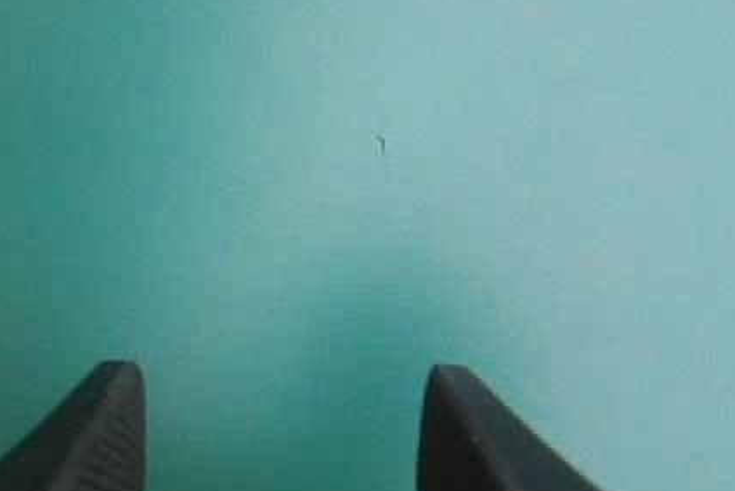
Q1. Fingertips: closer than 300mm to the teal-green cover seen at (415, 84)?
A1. yes

